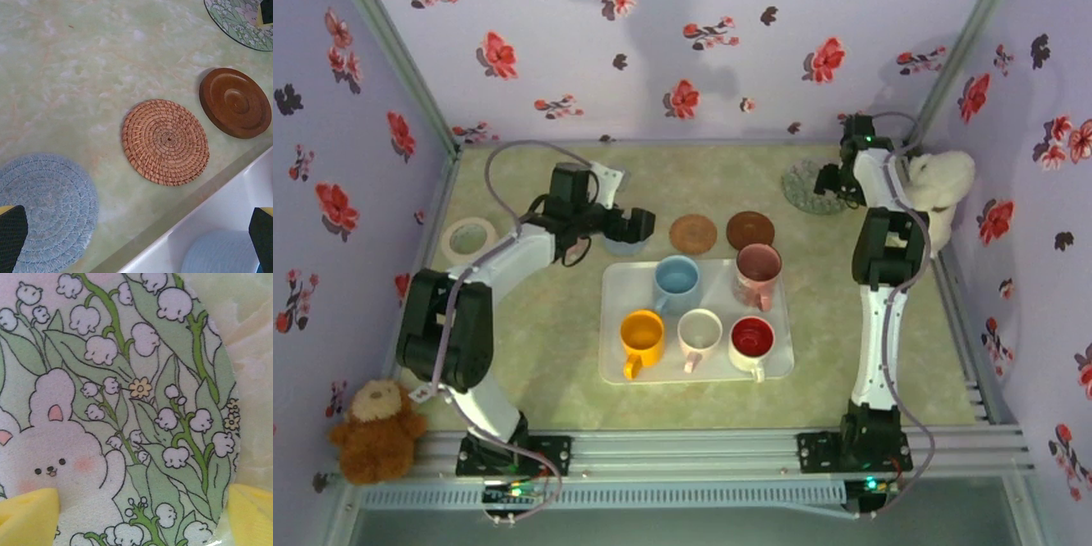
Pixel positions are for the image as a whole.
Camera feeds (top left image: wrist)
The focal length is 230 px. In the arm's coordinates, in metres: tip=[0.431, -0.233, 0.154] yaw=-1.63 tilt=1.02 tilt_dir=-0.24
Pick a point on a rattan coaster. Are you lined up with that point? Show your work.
Rattan coaster: pixel (165, 141)
Going straight down, the gripper lands at: (96, 229)
Error right in the picture ≈ 0.069 m
Error up in the picture ≈ 0.096 m
Picture right, in the arm's axes = (cos(yaw), sin(yaw)) = (cos(-1.63), sin(-1.63)) = (-0.059, -0.998)
Picture up, in the arm's axes = (-sin(yaw), cos(yaw)) = (0.998, -0.059)
Move = error right × picture right + error up × picture up = 0.069 × (-0.059, -0.998) + 0.096 × (0.998, -0.059) = (0.092, -0.075) m
Goal = tip + move = (0.431, -0.233) + (0.092, -0.075) = (0.523, -0.308) m
Distance to move = √(0.092² + (-0.075)²) = 0.119 m
Lined up (within 0.02 m)? 0.119 ≥ 0.02, so no
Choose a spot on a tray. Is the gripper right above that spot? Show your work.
Tray: pixel (229, 208)
Going straight down, the gripper lands at: (96, 229)
Error right in the picture ≈ 0.144 m
Error up in the picture ≈ 0.027 m
Picture right, in the arm's axes = (cos(yaw), sin(yaw)) = (cos(-1.63), sin(-1.63)) = (-0.059, -0.998)
Picture up, in the arm's axes = (-sin(yaw), cos(yaw)) = (0.998, -0.059)
Move = error right × picture right + error up × picture up = 0.144 × (-0.059, -0.998) + 0.027 × (0.998, -0.059) = (0.018, -0.145) m
Goal = tip + move = (0.431, -0.233) + (0.018, -0.145) = (0.449, -0.378) m
Distance to move = √(0.018² + (-0.145)²) = 0.146 m
Lined up (within 0.02 m)? 0.146 ≥ 0.02, so no
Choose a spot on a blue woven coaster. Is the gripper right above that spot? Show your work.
Blue woven coaster: pixel (34, 208)
Going straight down, the gripper lands at: (96, 229)
Error right in the picture ≈ -0.057 m
Error up in the picture ≈ 0.015 m
Picture right, in the arm's axes = (cos(yaw), sin(yaw)) = (cos(-1.63), sin(-1.63)) = (-0.059, -0.998)
Picture up, in the arm's axes = (-sin(yaw), cos(yaw)) = (0.998, -0.059)
Move = error right × picture right + error up × picture up = -0.057 × (-0.059, -0.998) + 0.015 × (0.998, -0.059) = (0.018, 0.056) m
Goal = tip + move = (0.431, -0.233) + (0.018, 0.056) = (0.449, -0.177) m
Distance to move = √(0.018² + 0.056²) = 0.059 m
Lined up (within 0.02 m)? 0.059 ≥ 0.02, so no
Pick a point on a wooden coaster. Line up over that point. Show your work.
Wooden coaster: pixel (235, 102)
Going straight down, the gripper lands at: (96, 229)
Error right in the picture ≈ 0.177 m
Error up in the picture ≈ 0.170 m
Picture right, in the arm's axes = (cos(yaw), sin(yaw)) = (cos(-1.63), sin(-1.63)) = (-0.059, -0.998)
Picture up, in the arm's axes = (-sin(yaw), cos(yaw)) = (0.998, -0.059)
Move = error right × picture right + error up × picture up = 0.177 × (-0.059, -0.998) + 0.170 × (0.998, -0.059) = (0.159, -0.187) m
Goal = tip + move = (0.431, -0.233) + (0.159, -0.187) = (0.590, -0.420) m
Distance to move = √(0.159² + (-0.187)²) = 0.245 m
Lined up before moving (within 0.02 m)? 0.245 ≥ 0.02, so no
